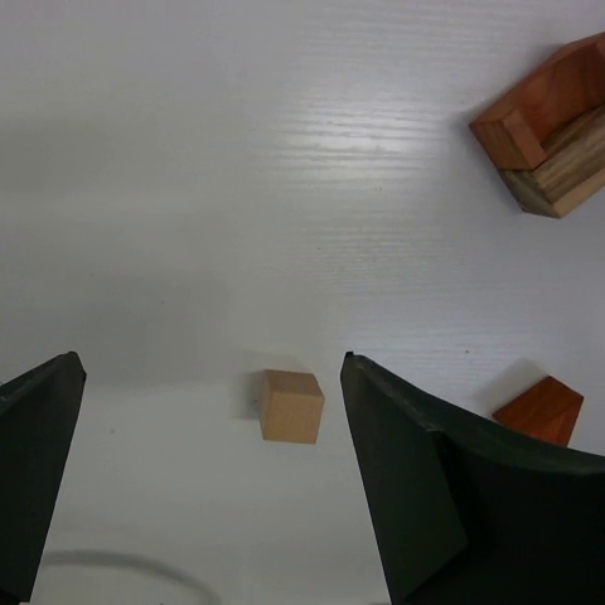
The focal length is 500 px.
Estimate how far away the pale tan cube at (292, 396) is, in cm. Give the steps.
Physical span ≈ 3.8 cm
Edges: (288, 441), (295, 372)
Span in pixels = √((295 − 288)² + (441 − 372)²) = 69 px
Distance from the camera = focal length × physical span / span in pixels = 500 × 3.8 / 69 = 27.5 cm
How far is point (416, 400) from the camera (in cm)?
10.1
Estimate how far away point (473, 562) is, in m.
0.071
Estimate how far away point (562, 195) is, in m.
0.235
